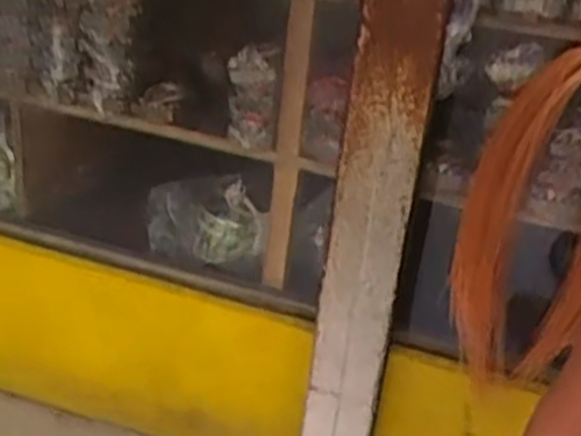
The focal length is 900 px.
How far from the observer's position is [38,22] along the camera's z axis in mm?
1309

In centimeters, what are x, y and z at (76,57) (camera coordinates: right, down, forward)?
(-31.0, -23.2, 130.3)

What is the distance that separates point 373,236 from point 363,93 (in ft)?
0.576

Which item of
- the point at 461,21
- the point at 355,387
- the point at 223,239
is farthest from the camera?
the point at 223,239

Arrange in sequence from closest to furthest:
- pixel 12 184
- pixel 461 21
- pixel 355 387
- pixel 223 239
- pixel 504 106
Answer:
1. pixel 461 21
2. pixel 504 106
3. pixel 355 387
4. pixel 223 239
5. pixel 12 184

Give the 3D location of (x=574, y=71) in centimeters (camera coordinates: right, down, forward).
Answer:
(31.2, -16.1, 99.2)

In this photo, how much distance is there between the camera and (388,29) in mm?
916

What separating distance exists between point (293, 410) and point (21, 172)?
23.49 inches

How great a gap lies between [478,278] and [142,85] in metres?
0.544

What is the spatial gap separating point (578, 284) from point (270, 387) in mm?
542

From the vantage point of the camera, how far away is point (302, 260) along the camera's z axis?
4.411 feet

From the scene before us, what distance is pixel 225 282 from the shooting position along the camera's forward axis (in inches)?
53.56

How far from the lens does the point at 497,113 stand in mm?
1090

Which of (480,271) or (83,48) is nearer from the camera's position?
(480,271)

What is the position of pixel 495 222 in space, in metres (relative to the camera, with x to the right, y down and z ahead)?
(0.249, 0.006, 1.095)

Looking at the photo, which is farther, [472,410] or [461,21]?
[472,410]

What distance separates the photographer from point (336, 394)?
124.1 centimetres

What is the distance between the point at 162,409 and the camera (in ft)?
4.895

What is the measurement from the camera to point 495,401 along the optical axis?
1278mm

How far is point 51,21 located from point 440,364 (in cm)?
73.3

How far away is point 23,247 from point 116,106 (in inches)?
12.69

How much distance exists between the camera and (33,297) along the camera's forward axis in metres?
1.506
